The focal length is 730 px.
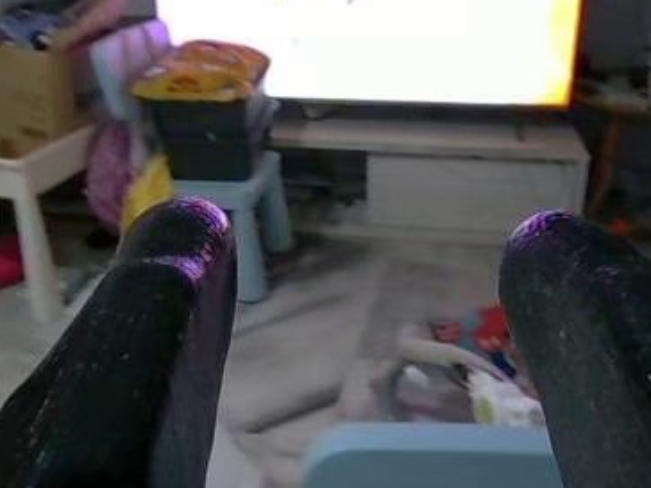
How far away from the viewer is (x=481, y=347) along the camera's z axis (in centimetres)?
127.4

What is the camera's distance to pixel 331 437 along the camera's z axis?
44.7 cm

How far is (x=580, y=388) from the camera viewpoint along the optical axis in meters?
0.077

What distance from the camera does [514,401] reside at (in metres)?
0.948

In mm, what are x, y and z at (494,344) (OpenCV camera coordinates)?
(291, 169, 1280)

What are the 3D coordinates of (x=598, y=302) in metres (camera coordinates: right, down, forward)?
(0.028, 0.006, 0.077)

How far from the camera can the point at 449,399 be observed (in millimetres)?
1235

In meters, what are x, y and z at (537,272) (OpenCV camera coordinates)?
(0.028, 0.003, 0.096)

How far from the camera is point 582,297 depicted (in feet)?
0.265

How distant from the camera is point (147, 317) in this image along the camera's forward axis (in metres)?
0.069

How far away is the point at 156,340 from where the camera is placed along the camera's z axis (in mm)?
66

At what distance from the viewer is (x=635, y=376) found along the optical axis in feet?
0.221
